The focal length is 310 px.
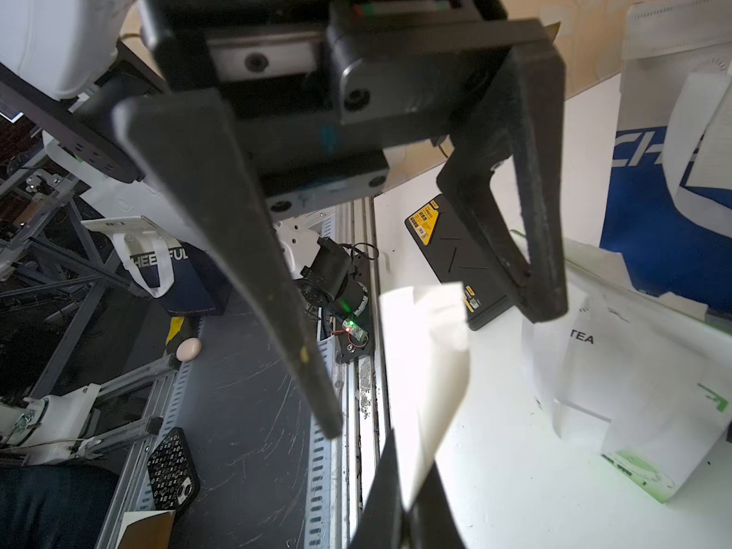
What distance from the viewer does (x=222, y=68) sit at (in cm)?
8.3

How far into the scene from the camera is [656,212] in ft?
0.880

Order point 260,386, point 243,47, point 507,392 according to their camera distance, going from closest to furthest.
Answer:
point 243,47, point 507,392, point 260,386

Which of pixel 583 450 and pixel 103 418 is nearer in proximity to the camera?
pixel 583 450

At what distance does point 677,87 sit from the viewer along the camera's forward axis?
21.9 cm

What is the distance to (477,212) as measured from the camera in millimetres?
134

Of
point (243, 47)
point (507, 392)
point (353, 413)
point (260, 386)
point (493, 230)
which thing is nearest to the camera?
point (243, 47)

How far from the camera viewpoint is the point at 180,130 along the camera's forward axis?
0.072 metres

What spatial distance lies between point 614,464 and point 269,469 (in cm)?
45.7

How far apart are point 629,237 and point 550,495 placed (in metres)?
0.264

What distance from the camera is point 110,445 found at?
2.413 feet

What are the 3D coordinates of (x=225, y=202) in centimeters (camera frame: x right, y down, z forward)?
(-3.4, -1.7, 8.0)

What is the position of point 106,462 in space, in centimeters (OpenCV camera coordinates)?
(-56.6, 38.6, 76.5)

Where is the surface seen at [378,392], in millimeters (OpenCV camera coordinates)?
(22, 162, 465)

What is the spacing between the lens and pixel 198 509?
1.768ft

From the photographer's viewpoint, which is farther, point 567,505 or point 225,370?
point 225,370

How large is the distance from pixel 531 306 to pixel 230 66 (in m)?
0.127

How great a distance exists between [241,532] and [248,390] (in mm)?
203

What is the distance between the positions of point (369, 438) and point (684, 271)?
1.351ft

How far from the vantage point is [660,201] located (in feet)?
0.856

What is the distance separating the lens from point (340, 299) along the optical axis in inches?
20.29

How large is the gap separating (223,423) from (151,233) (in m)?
0.370

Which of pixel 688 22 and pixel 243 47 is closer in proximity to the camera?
pixel 243 47
